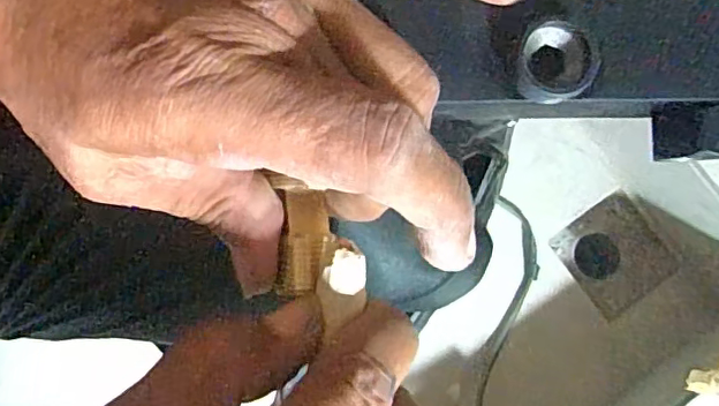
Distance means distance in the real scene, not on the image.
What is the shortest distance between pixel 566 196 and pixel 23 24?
58.9cm

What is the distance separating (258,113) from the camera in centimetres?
14.0

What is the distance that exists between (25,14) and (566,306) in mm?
580

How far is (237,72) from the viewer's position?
0.460 ft

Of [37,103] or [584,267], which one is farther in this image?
[584,267]

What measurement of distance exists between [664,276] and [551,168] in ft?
0.51

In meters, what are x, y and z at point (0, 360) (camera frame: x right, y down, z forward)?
(-0.327, 0.143, 0.587)

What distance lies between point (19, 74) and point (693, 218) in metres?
0.60

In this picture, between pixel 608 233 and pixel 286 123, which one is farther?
pixel 608 233

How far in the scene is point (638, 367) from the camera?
61.2 centimetres

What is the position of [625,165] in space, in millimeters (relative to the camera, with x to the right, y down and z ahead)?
(269, -38, 653)

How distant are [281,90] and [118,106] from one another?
37mm

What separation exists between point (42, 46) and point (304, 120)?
0.07 meters

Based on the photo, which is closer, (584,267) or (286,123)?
(286,123)

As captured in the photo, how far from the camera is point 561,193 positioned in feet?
2.18

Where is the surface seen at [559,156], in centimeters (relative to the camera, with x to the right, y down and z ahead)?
(21.0, -4.9, 67.6)

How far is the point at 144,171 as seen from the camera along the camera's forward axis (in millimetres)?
179

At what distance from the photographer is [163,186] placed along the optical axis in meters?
0.18

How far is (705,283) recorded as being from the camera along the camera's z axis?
635 millimetres

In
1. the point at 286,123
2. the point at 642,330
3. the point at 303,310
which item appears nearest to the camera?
the point at 286,123

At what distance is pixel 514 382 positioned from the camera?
596 millimetres

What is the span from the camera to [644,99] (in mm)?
204

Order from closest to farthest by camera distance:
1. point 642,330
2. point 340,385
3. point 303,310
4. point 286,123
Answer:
1. point 286,123
2. point 340,385
3. point 303,310
4. point 642,330
